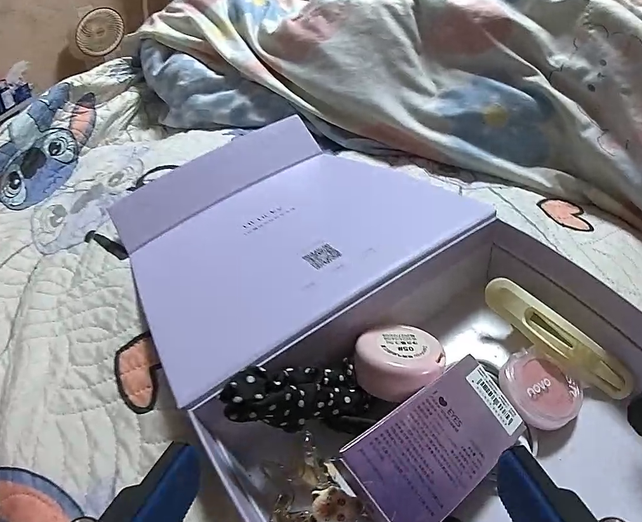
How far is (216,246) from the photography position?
28.9 centimetres

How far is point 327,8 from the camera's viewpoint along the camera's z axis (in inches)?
18.56

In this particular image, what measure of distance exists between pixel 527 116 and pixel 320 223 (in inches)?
10.59

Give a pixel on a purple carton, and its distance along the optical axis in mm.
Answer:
(423,453), 141 mm

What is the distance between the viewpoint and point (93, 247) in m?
0.356

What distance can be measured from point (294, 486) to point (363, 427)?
48 mm

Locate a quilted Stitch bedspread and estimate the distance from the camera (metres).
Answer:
(48,314), 0.289 metres

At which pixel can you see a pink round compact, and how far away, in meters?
[397,361], 0.185 meters

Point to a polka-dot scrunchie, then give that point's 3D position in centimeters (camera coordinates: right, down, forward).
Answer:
(296,393), at (-1.1, 5.7, 16.2)

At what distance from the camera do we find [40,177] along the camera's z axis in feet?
1.598

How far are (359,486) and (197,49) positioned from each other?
0.662 metres

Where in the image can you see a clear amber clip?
(315, 504)

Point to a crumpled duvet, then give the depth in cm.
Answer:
[537, 85], 34.6 cm

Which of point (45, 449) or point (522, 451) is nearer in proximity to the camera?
point (522, 451)

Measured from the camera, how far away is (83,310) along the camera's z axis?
29.1cm

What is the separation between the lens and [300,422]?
0.536ft

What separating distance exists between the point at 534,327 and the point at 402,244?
9.3 centimetres

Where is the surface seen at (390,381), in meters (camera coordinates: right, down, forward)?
(0.034, 0.059, 0.182)

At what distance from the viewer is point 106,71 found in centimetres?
57.7

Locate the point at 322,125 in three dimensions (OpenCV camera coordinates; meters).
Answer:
(0.000, -0.178, 0.489)

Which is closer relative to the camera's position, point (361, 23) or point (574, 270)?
point (574, 270)

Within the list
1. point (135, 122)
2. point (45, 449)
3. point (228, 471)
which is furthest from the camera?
point (135, 122)

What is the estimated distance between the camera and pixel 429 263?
221 millimetres
